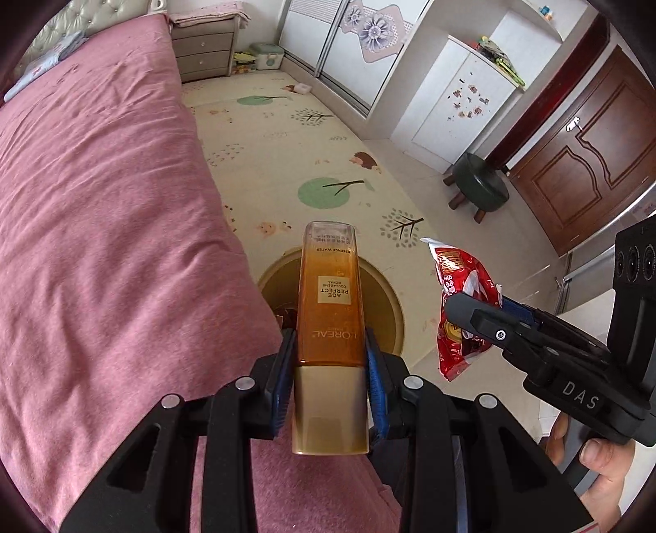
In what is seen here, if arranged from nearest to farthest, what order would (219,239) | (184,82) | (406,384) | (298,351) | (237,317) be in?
(406,384) < (298,351) < (237,317) < (219,239) < (184,82)

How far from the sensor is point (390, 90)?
0.93 m

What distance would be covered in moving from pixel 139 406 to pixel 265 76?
6.064 feet

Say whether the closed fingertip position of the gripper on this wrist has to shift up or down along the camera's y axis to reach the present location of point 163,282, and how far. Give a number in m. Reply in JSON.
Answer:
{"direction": "up", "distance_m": 0.030}

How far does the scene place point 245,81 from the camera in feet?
3.84

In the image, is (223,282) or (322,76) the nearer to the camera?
(223,282)

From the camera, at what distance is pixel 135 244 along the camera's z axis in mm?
134

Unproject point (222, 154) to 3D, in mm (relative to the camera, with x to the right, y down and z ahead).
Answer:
(-418, -471, 849)

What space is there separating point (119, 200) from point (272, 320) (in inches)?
6.17

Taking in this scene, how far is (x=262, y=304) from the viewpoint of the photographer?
6.64 inches

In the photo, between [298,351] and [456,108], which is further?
[456,108]

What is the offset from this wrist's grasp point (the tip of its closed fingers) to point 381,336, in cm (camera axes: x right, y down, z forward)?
(10.8, 9.4, 37.2)

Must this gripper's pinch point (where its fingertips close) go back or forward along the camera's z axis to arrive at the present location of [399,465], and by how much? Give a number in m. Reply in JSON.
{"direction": "forward", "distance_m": 0.080}

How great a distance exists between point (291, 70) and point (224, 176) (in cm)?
116.5

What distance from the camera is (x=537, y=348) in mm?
84

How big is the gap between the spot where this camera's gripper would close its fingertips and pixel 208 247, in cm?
9.9

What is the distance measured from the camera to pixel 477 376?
813 mm

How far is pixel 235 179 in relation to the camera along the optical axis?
0.81 metres

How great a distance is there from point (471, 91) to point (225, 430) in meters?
1.37

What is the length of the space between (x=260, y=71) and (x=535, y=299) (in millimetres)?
2362

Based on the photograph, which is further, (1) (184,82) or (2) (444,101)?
(1) (184,82)

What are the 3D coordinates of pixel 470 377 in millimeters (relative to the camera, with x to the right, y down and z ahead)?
(542, 396, 803)

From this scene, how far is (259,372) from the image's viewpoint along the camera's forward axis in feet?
0.28

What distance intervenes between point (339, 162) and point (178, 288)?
40.32 inches

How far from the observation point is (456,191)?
1270mm

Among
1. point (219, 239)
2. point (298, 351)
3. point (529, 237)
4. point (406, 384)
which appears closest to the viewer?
point (406, 384)

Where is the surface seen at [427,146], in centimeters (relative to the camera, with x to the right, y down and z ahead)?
(53.5, -69.2, 117.2)
